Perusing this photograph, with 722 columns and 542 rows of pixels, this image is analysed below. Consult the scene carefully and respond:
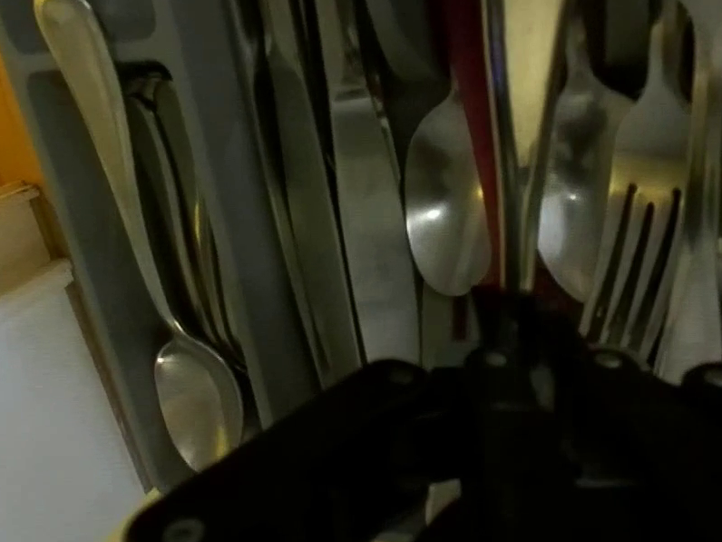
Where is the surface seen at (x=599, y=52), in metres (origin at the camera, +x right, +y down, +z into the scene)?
(0.064, -0.059, 0.176)

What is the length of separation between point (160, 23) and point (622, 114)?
135mm

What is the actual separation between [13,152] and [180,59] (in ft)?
5.373

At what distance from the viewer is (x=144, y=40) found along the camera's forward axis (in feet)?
0.655

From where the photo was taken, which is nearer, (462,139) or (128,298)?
(462,139)

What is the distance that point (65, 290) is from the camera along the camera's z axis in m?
1.722

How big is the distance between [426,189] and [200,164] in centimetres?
7.2

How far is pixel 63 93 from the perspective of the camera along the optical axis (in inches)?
9.04

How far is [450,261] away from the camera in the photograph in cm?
21.5

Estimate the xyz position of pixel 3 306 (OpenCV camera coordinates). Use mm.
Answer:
(-821, 81, 1569)

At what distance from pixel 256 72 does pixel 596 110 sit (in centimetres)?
10.6

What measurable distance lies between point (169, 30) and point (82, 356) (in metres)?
1.763

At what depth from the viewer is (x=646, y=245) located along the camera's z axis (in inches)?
7.23

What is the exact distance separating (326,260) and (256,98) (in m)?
0.060

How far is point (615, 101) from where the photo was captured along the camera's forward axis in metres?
0.179

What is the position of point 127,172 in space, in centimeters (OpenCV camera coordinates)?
(-7.7, -3.3, 22.3)

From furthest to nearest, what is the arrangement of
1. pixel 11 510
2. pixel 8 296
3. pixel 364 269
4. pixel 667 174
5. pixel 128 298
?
pixel 11 510 → pixel 8 296 → pixel 128 298 → pixel 364 269 → pixel 667 174

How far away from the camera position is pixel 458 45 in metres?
0.183

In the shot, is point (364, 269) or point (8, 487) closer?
point (364, 269)

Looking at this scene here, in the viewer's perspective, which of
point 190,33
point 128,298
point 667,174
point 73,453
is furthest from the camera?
point 73,453

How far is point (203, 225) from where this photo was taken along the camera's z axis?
0.822 feet

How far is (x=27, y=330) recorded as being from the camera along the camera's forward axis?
1640 millimetres

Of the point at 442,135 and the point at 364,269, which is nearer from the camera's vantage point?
the point at 442,135
